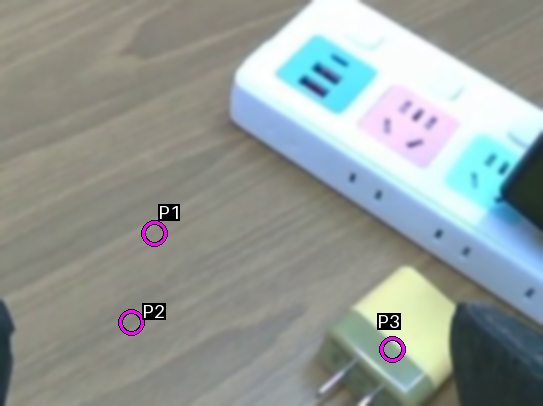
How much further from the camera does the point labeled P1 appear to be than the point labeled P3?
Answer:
4.5 cm
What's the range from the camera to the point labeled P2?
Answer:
30.3 cm
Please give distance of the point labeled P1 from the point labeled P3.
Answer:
10.7 cm
